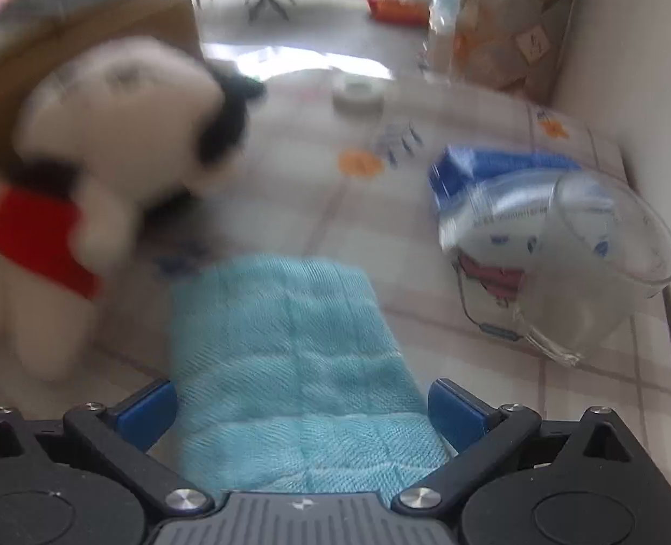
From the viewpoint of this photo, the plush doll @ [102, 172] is 18.1 cm away.
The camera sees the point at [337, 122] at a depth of 31.3 cm.
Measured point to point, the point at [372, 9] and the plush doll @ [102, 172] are 215.6 cm apart.
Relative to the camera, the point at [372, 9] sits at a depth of 182.5 cm.
